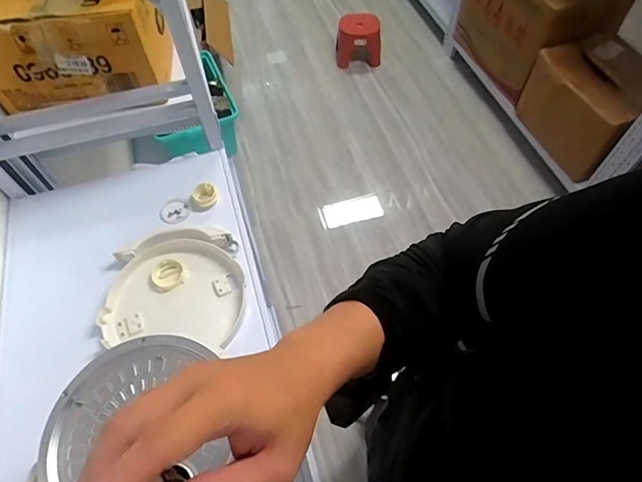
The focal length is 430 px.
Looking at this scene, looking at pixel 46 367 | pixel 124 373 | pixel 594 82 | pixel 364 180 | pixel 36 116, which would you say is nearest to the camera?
pixel 124 373

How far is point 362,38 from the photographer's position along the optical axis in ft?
7.923

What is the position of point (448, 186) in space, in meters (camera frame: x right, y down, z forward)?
(0.605, -0.257, 2.062)

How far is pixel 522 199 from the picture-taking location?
2097 millimetres

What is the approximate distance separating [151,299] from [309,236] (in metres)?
1.219

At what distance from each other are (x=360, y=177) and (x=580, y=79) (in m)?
0.985

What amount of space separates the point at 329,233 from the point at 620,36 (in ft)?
4.847

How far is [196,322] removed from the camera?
0.669 meters

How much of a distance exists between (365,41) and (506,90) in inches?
34.15

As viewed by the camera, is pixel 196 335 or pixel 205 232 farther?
pixel 205 232

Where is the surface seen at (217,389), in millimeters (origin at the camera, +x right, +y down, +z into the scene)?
(-55, 79, 231)

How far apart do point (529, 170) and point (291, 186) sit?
1.151m

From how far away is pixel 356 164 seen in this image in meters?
2.142

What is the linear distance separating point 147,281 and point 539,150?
168.4 centimetres

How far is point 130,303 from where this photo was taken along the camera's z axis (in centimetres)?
67.4

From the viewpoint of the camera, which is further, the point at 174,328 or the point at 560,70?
the point at 560,70

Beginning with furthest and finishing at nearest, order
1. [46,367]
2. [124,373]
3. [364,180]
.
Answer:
[364,180], [46,367], [124,373]

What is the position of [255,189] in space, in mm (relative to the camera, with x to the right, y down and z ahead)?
(-297, -233, 1982)

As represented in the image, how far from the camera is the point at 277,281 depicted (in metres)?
1.792

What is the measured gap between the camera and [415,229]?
5.814 ft

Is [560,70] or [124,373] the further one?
[560,70]

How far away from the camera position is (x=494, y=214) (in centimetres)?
41.9

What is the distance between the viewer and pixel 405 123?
98.92 inches
